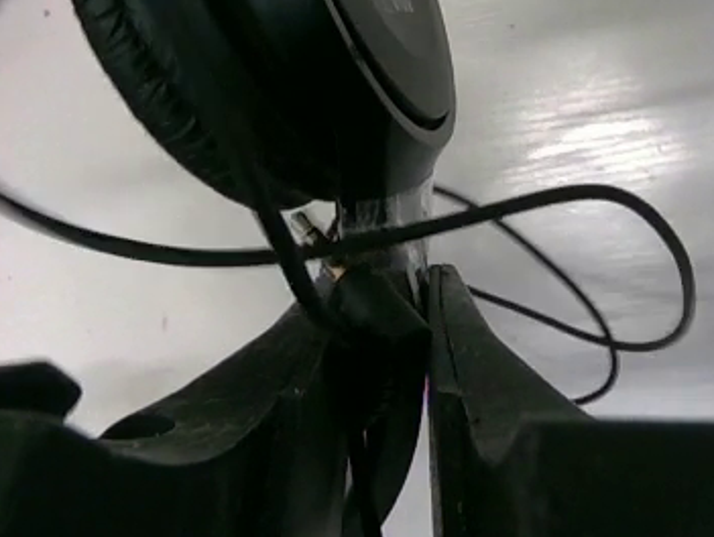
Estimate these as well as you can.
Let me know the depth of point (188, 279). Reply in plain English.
That's 37.8cm.
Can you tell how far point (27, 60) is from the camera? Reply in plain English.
I'd say 41.2cm.
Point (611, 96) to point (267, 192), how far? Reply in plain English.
It's about 18.2cm.
